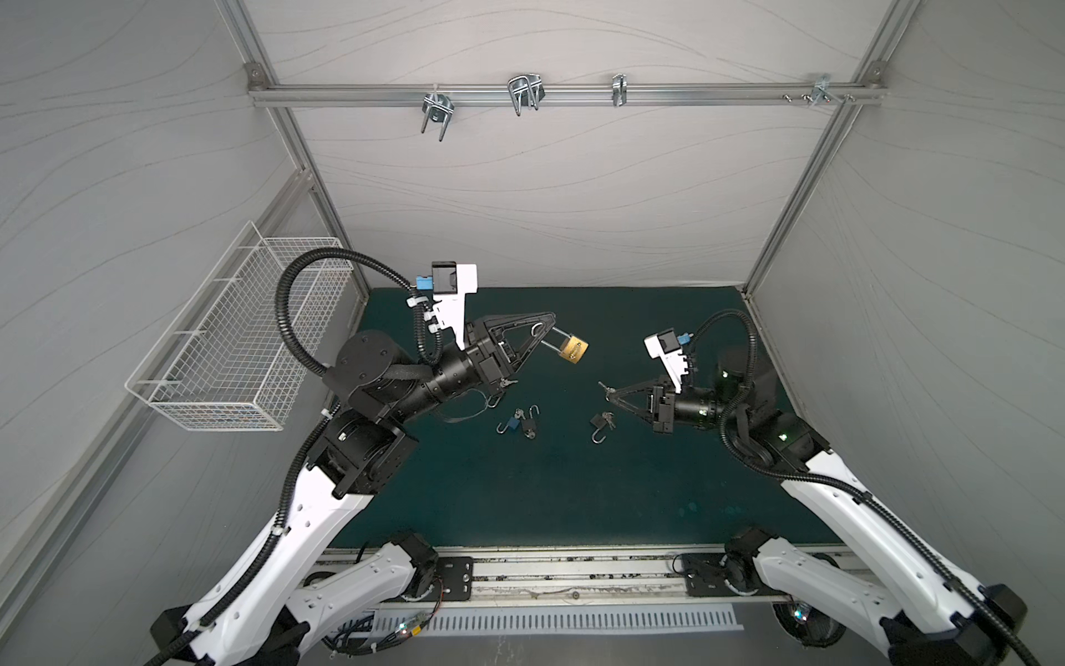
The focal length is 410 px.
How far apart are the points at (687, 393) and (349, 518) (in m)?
0.46
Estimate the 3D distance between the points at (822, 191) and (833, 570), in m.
0.83
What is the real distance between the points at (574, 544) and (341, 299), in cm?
65.4
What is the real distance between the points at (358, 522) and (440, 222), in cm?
81.2
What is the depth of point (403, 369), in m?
0.36
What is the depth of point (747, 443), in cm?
52.8
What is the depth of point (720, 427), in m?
0.55
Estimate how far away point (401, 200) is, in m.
1.03
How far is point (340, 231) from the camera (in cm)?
108.0
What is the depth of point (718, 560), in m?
0.77
